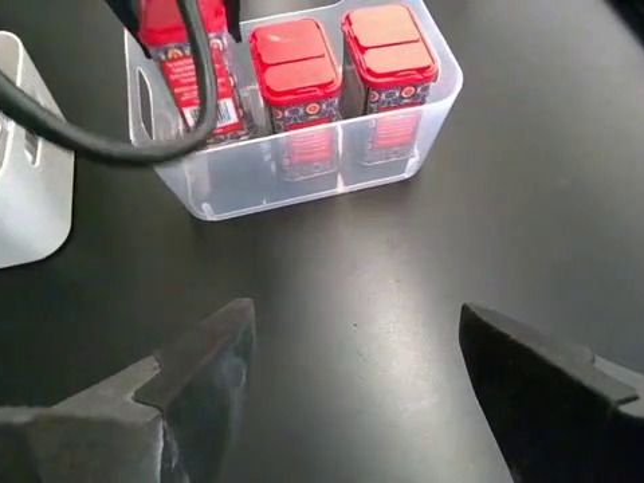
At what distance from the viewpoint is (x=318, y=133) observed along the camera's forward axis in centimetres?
23.7

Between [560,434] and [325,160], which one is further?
[325,160]

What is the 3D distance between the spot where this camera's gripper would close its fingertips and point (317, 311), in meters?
0.16

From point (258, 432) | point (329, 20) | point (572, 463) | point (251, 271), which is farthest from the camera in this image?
point (329, 20)

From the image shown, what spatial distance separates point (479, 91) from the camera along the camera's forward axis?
13.66 inches

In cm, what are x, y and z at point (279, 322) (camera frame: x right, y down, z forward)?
(-2.6, 4.9, 26.5)

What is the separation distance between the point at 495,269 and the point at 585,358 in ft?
0.71

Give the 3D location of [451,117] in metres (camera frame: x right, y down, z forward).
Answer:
(0.100, -0.095, 0.337)

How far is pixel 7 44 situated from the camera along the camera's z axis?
0.909 feet

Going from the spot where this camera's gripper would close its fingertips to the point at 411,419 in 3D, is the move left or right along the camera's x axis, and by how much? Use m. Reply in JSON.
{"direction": "right", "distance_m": 0.039}

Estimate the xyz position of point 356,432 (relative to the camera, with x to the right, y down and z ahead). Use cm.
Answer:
(1.9, 10.4, 23.6)

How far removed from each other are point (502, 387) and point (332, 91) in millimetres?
198

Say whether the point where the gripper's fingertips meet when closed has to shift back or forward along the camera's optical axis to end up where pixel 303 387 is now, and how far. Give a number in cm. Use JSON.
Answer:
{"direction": "forward", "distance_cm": 13.8}

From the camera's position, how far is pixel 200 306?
27.0 cm

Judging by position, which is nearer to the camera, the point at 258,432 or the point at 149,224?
the point at 258,432

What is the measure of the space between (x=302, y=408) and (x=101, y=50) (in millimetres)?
343

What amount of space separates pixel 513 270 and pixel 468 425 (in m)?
0.10

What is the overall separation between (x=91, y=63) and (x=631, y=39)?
46.1cm

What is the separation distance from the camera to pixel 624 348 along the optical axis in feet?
0.84

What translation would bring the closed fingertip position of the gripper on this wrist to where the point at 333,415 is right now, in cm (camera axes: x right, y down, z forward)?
(-0.4, 7.7, 13.1)

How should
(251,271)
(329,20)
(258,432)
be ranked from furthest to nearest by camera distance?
(329,20) > (251,271) > (258,432)

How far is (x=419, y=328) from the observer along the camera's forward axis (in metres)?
0.26

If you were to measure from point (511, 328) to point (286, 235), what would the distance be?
21.5 cm

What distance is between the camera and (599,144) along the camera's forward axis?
0.32 meters

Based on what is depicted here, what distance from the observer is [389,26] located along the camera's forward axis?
26.7 centimetres

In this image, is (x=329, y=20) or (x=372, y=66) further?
(x=329, y=20)

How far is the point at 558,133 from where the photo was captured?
327mm
